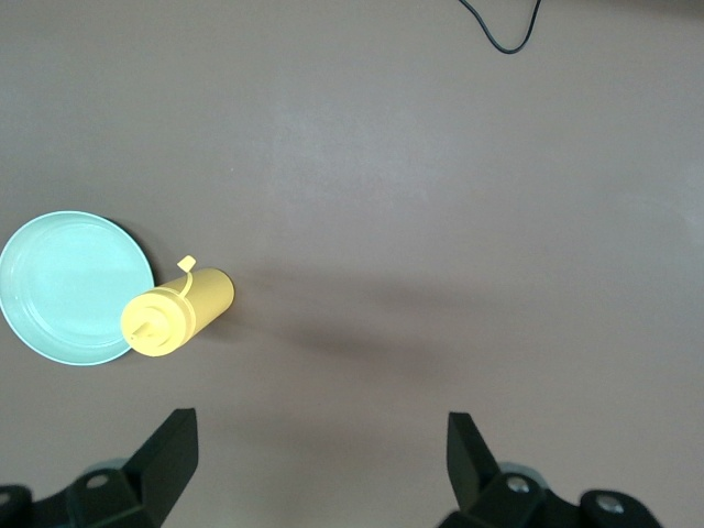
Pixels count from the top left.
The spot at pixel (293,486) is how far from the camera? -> 59.6 cm
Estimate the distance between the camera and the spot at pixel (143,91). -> 52.2 cm
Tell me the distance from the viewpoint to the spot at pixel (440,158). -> 53.5 cm
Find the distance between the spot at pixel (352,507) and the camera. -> 60.1 cm
